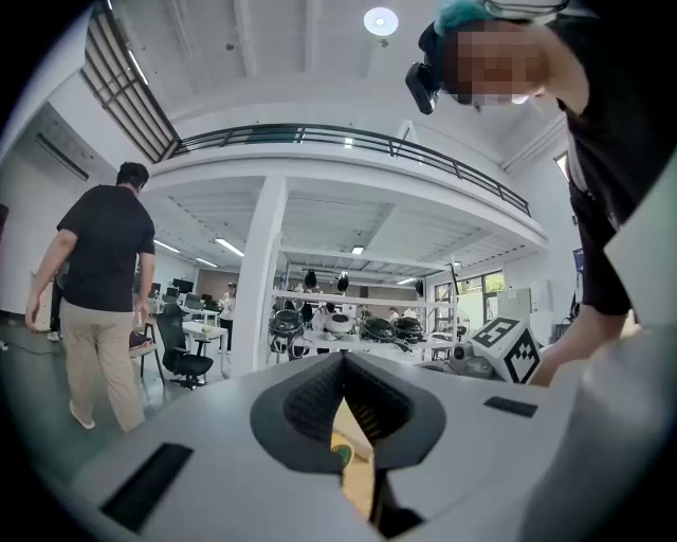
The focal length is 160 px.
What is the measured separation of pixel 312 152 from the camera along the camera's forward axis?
150.8 cm

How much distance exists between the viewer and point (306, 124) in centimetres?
195.5

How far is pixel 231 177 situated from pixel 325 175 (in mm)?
1092

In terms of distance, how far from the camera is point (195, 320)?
3.458 metres

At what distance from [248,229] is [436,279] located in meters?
7.057

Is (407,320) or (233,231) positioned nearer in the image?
(407,320)

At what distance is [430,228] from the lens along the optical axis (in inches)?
107.56

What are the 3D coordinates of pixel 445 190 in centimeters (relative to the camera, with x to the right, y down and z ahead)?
(137.6, -107.8, 175.2)

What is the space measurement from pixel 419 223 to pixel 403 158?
1143 millimetres

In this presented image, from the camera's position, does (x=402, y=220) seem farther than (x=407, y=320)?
Yes

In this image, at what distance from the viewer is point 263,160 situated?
4.999 ft

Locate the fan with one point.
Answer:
(342, 454)

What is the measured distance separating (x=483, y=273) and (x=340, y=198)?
513.1 cm

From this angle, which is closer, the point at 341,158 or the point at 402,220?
the point at 341,158

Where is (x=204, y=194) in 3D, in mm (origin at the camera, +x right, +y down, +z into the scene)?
(-2214, -1264, 1986)

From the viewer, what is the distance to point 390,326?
5.326 ft

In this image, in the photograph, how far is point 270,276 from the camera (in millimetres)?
1394

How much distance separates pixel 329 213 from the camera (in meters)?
2.572
